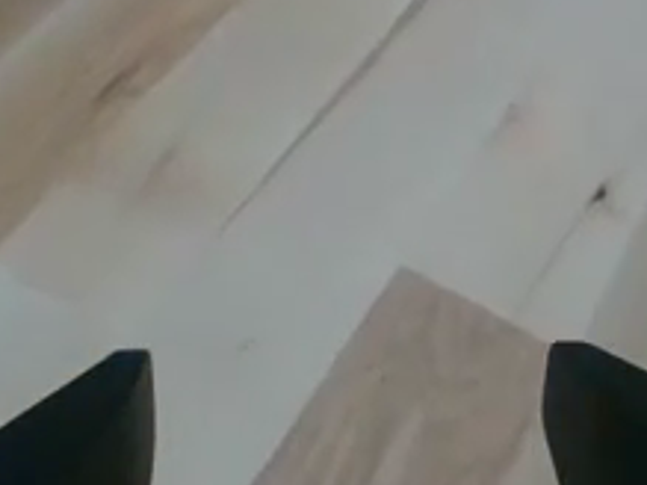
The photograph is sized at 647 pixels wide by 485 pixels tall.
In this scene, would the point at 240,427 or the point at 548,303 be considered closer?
the point at 240,427

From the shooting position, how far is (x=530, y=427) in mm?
223

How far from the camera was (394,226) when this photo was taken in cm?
25.0

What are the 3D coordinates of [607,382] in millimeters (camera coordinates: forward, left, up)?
(95, -27, -14)

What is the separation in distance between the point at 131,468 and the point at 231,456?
12.2cm

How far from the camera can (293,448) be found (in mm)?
214

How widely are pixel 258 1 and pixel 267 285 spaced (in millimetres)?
102

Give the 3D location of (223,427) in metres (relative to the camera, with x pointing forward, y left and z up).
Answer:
(0.215, 0.023, -0.041)

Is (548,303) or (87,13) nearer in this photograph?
(548,303)

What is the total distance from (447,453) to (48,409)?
144mm

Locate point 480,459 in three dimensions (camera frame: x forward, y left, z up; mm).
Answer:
(217, -34, -48)

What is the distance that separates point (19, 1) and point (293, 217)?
0.374 ft

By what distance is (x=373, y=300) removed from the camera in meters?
0.237

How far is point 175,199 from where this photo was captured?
249 millimetres

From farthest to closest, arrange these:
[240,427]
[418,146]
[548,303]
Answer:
1. [418,146]
2. [548,303]
3. [240,427]

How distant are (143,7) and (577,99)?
13.2 cm

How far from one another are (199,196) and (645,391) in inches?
6.75

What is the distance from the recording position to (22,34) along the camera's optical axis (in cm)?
27.7

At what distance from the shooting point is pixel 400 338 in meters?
0.232

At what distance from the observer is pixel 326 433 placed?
0.712 feet

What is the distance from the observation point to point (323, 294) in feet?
0.778

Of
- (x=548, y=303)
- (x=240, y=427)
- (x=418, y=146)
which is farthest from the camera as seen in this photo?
(x=418, y=146)

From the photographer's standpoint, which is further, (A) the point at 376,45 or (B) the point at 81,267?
(A) the point at 376,45
